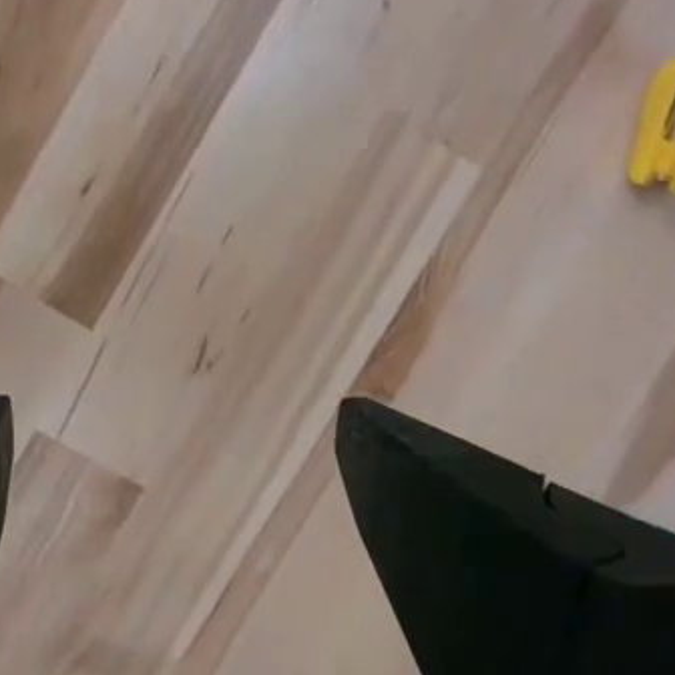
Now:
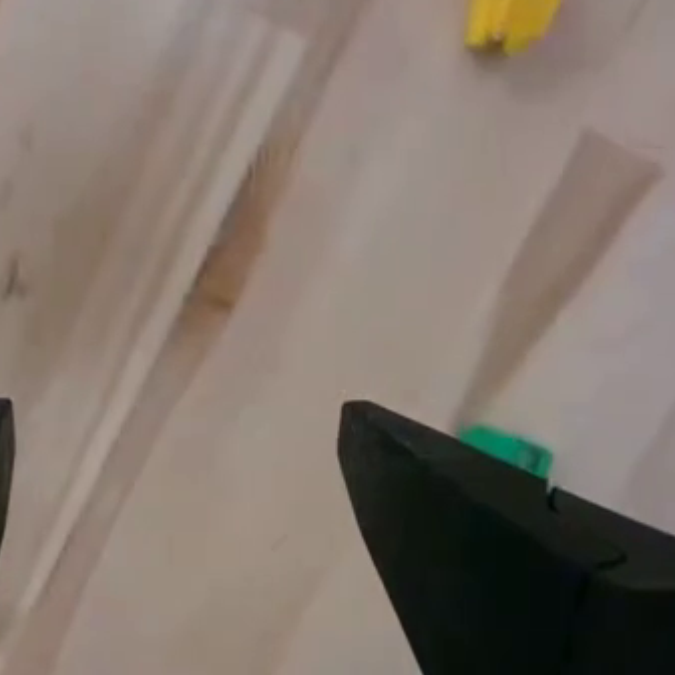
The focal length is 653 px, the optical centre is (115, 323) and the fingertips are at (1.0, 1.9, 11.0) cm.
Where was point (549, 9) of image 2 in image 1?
out of view
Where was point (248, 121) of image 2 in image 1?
[422, 234]
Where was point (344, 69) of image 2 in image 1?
[513, 195]
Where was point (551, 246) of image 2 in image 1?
out of view
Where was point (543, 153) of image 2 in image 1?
out of view
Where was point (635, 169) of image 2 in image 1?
out of view
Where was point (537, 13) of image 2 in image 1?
out of view
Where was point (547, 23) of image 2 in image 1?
out of view
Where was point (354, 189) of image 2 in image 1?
[514, 303]
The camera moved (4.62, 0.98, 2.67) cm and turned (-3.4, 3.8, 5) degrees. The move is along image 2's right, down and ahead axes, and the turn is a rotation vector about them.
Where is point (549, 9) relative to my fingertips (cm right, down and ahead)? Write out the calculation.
Match in image 1: out of view, so can't triangulate
Estimated depth ~ 18.3 cm
Right of the camera ~ 12.3 cm
Down from the camera ~ -8.9 cm
Offset = (right, down, depth) - fingertips = (12.3, -8.9, 18.3) - (1.0, 1.9, 11.0) = (11.3, -10.8, 7.3) cm
If I closed now, would that point be between the fingertips? no
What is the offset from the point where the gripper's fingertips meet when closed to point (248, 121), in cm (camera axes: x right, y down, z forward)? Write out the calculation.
Match in image 1: (422, 234)
Lens distortion: small
Corrected for the turn = (422, 234) rotated by (3.4, -3.8, -5) degrees = (363, 173)
Shift in x = 363 - 248 = 115 px
Pixels from centre = 363 - 115 = 248 px
Depth = (focal length * move right - pixels from centre * move ahead) / shift = (653 * 4.62 - 248 * 2.67) / 115 = (3016.86 - 662.16) / 115 = 2354.7 / 115 = 20.5 cm
Right of the camera = (x - centre x) * depth / focal length = (248 - 115) * 20.5 / 653 = 4.2 cm
Down from the camera = (y - centre y) * depth / focal length = (121 - 323) * 20.5 / 653 = -6.3 cm
Offset = (right, down, depth) - fingertips = (4.2, -6.3, 20.5) - (1.0, 1.9, 11.0) = (3.2, -8.2, 9.5) cm
If I closed now, would that point be between the fingertips? no
